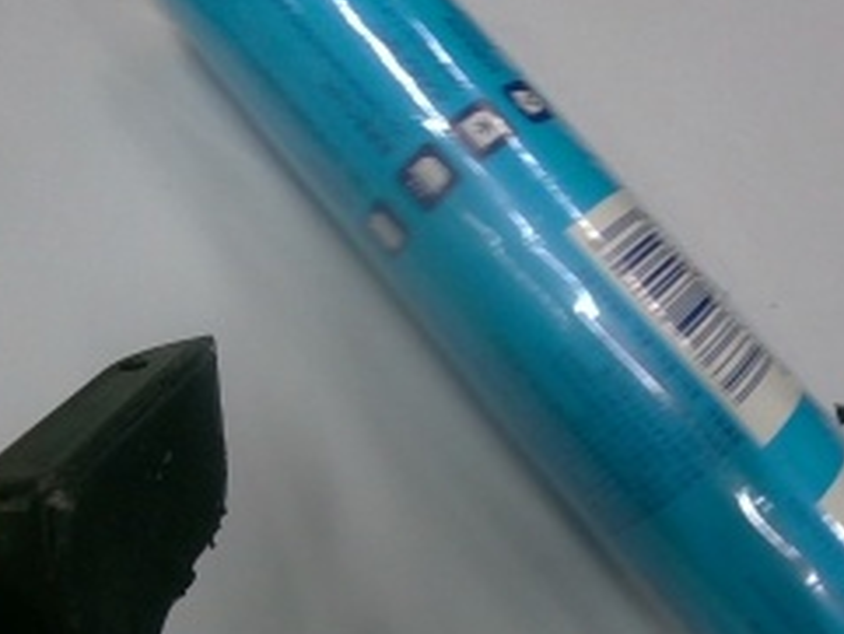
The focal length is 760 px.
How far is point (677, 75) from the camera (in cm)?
27.3
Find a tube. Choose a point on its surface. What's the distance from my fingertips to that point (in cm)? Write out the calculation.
Where the fingertips would meet: at (524, 401), depth: about 11.2 cm
Tube: at (681, 439), depth: about 15.3 cm
Ahead = object depth - fingertip depth = 15.3 - 11.2 = 4.1 cm
Right of the fingertips: about 3.5 cm
Down from the fingertips: about 1.1 cm
Straight-line distance = sqrt(ahead^2 + right^2 + down^2) = sqrt(4.1^2 + 3.5^2 + 1.1^2) = 5.5 cm
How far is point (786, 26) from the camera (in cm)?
30.3
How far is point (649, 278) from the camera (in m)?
0.16
